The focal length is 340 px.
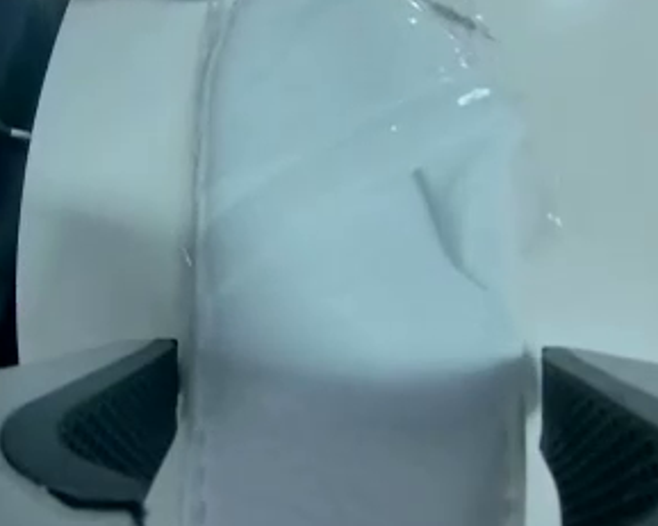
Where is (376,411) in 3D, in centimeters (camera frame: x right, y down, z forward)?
(1.2, 3.9, 9.1)

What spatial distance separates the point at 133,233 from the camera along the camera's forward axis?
0.454ft

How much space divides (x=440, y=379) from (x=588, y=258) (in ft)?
0.243

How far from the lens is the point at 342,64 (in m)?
0.110

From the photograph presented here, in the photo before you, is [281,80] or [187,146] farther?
[187,146]

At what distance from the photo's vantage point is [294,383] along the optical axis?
0.094m

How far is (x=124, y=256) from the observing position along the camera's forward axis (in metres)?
0.136

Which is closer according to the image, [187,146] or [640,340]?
[640,340]

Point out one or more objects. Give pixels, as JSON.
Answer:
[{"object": "white slipper", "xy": [358, 256]}]

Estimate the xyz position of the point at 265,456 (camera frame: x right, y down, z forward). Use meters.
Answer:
(-0.017, 0.051, 0.089)

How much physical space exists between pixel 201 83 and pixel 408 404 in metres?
0.170

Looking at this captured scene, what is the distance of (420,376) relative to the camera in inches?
3.64

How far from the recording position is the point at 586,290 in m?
0.107

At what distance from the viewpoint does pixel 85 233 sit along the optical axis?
142 millimetres

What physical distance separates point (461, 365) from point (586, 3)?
8.83 inches

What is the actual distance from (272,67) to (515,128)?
103 mm

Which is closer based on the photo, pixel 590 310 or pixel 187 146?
pixel 590 310

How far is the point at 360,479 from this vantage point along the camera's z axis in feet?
0.278
